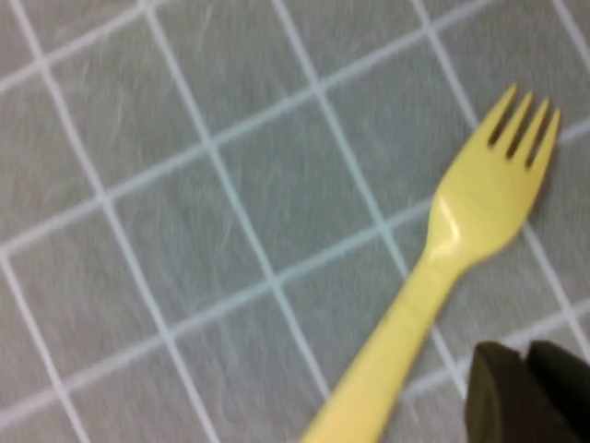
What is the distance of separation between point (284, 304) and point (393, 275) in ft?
0.125

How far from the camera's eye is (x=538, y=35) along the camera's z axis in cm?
18.7

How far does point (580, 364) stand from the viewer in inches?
4.07

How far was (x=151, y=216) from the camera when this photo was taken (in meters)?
0.194

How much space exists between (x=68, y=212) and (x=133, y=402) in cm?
6.9

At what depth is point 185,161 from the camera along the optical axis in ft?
0.635

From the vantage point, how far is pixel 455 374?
0.609 ft

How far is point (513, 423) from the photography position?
0.279 feet

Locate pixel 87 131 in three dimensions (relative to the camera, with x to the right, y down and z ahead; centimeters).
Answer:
(-7.2, -3.6, 19.6)

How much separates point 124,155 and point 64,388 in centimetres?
8.3

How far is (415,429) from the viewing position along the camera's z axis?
18.6 cm

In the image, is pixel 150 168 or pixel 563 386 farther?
pixel 150 168

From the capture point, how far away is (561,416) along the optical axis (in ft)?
0.289

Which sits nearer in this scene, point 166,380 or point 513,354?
point 513,354

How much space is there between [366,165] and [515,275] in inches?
2.40

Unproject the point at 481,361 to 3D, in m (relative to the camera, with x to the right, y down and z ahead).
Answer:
(0.036, 0.024, 0.108)

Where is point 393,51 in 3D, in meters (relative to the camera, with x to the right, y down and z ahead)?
(0.034, -0.062, 0.191)

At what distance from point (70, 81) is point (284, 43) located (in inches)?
2.98

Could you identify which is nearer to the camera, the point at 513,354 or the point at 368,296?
the point at 513,354

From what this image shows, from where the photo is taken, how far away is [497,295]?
18.6cm

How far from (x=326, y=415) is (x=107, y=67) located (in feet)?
0.459
